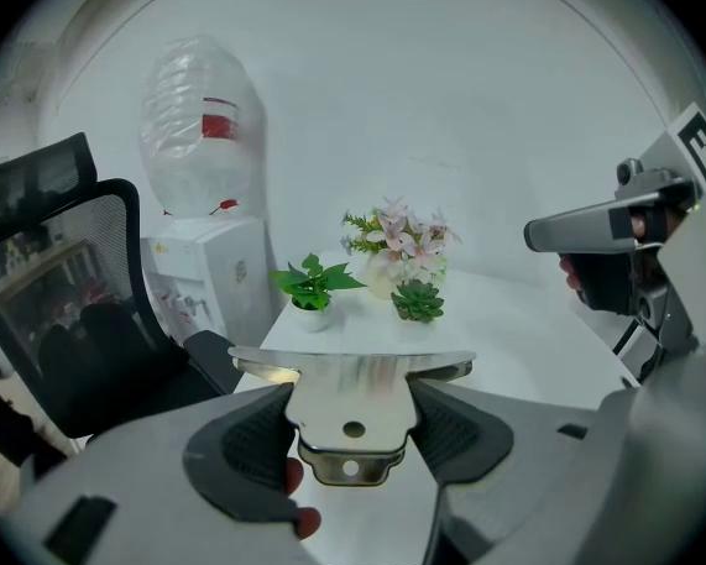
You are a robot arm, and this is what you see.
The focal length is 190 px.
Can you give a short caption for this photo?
A gripper holds a shiny metal part in front of a table with potted plants and flowers.

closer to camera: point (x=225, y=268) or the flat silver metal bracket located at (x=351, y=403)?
That's the flat silver metal bracket located at (x=351, y=403).

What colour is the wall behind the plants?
The wall is white.

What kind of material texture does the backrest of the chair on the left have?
See-through mesh

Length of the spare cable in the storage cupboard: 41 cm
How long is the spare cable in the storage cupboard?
41 cm

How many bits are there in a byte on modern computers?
Eight

